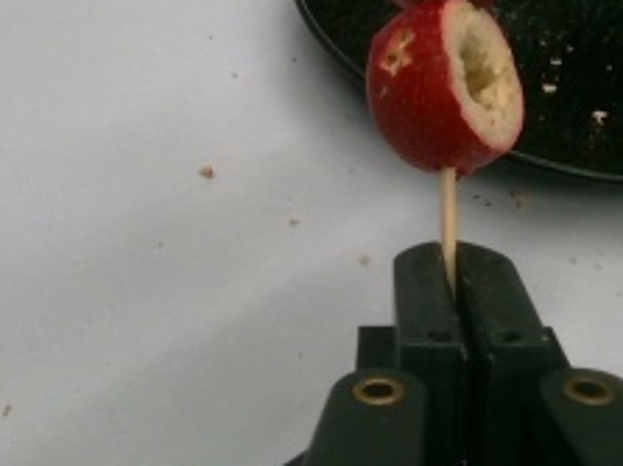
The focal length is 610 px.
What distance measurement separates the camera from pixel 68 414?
0.141 metres

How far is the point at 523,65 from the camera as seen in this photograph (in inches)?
8.54

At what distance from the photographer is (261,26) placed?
0.783 feet

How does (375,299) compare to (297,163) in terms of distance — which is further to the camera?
(297,163)

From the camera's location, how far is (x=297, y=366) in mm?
150

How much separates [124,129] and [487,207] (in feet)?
0.383

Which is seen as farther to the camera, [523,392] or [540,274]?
[540,274]

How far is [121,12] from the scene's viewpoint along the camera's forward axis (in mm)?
239

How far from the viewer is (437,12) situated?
0.084 metres

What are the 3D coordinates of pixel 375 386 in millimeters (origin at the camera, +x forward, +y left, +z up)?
(73, -8, -19)

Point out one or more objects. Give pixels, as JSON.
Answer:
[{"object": "thin wooden skewer", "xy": [445, 210]}]

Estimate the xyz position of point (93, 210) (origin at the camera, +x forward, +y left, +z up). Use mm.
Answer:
(179, 60, 6)

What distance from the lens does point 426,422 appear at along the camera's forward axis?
0.212 feet

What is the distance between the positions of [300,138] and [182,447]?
105 mm

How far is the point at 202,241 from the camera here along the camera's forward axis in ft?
0.567

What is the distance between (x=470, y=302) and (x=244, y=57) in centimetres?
16.5

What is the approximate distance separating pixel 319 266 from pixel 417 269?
0.245 ft

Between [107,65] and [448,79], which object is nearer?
[448,79]
